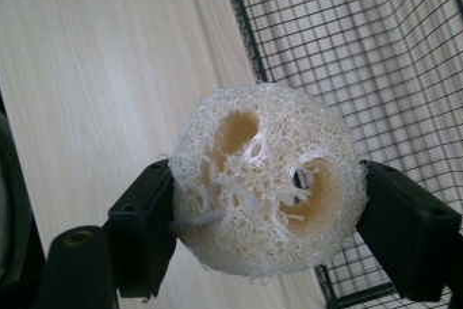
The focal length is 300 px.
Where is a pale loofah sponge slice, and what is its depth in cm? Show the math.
Pixel: (270, 199)
Edges: (266, 84), (270, 274)
Size in the image = √((270 − 266)² + (274 − 84)²) = 190 px
Real size ≈ 4.9 cm
Distance = focal length × real size ÷ size in the image = 300 × 4.9 ÷ 190 = 7.7 cm
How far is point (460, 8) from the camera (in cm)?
20.8
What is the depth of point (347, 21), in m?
0.280
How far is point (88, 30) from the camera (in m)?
0.289
